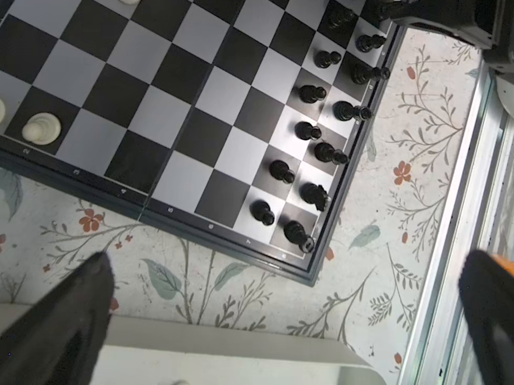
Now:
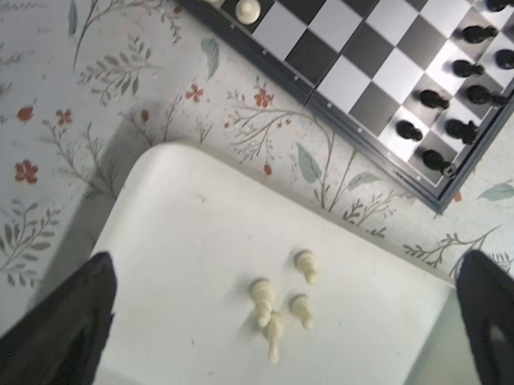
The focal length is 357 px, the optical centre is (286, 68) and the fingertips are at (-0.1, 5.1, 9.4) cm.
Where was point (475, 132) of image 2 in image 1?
[326, 195]
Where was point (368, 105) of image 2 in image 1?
[215, 197]
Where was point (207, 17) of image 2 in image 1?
out of view
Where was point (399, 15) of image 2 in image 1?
[230, 91]
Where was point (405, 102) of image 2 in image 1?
[254, 181]
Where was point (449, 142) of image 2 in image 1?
[307, 208]
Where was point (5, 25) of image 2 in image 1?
out of view
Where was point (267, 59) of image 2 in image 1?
[81, 180]
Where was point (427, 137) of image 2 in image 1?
[284, 211]
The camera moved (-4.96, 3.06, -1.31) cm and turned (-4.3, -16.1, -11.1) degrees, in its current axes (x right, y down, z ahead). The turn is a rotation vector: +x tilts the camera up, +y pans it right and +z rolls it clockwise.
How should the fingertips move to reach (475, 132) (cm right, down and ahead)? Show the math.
In image 1: (326, 195)
Lens distortion: small
Without the rotation = (326, 195) rotated by (4.3, 16.1, 11.1) degrees = (406, 188)
Shift in x = 406 - 475 = -69 px
Pixels from centre = 406 - 286 = 120 px
Depth = (focal length * move right - pixels from centre * move ahead) / shift = (357 * (-4.96) - 120 * (-1.31)) / (-69) = (-1770.72 - (-157.2)) / (-69) = -1613.52 / (-69) = 23.4 cm
Right of the camera: about 12.5 cm
Down from the camera: about 3.9 cm
From the fingertips = (right, down, depth) - fingertips = (12.5, 3.9, 23.4) - (-0.1, 5.1, 9.4) = (12.6, -1.2, 14.0) cm
Would the fingertips close on that exact spot? no
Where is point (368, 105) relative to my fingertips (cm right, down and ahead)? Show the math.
In image 1: (215, 197)
Lens distortion: small
Without the rotation = (215, 197) rotated by (4.3, 16.1, 11.1) degrees = (296, 159)
Shift in x = 296 - 368 = -72 px
Pixels from centre = 296 - 286 = 10 px
Depth = (focal length * move right - pixels from centre * move ahead) / shift = (357 * (-4.96) - 10 * (-1.31)) / (-72) = (-1770.72 - (-13.1)) / (-72) = -1757.62 / (-72) = 24.4 cm
Right of the camera = (x - centre x) * depth / focal length = (368 - 286) * 24.4 / 357 = 5.6 cm
Down from the camera = (y - centre y) * depth / focal length = (105 - 68) * 24.4 / 357 = 2.5 cm
From the fingertips = (right, down, depth) - fingertips = (5.6, 2.5, 24.4) - (-0.1, 5.1, 9.4) = (5.7, -2.6, 15.0) cm
Would the fingertips close on that exact spot? no
